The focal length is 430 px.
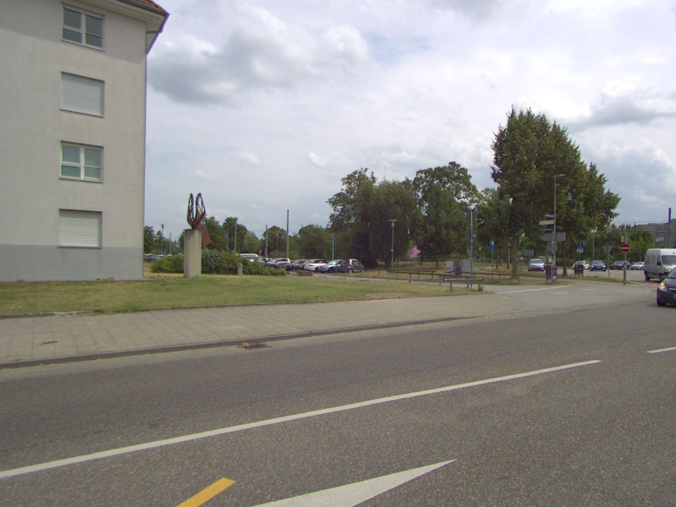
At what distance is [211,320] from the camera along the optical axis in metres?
10.0

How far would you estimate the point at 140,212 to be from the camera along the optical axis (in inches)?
777

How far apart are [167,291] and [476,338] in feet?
34.6

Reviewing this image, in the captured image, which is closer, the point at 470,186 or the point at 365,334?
the point at 365,334

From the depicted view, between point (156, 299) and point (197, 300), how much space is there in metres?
1.10

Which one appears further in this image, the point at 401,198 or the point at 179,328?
the point at 401,198

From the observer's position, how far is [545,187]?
29.5 m

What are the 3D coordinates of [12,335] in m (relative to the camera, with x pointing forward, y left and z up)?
(7.90, 5.89, -1.42)

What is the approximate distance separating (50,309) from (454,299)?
12194 mm

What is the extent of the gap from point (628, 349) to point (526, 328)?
2.49m

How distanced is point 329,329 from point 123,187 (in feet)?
46.1

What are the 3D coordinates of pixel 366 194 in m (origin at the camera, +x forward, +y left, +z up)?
(52.44, -3.56, 6.98)

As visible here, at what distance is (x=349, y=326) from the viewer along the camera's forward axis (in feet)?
31.9

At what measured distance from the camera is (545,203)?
31.1 metres

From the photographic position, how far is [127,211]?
19.3 metres

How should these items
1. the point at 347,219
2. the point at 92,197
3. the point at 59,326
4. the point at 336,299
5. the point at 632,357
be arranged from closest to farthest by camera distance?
the point at 632,357
the point at 59,326
the point at 336,299
the point at 92,197
the point at 347,219

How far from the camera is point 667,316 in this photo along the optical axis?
11.6 m

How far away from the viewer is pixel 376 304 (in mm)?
13337

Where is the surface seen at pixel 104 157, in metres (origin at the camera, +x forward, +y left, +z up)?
(18.72, 10.03, 3.95)

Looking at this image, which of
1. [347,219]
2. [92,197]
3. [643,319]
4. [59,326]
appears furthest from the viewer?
[347,219]

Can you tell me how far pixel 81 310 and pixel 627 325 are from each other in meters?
12.9

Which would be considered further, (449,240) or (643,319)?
(449,240)

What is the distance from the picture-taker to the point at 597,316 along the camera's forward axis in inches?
461
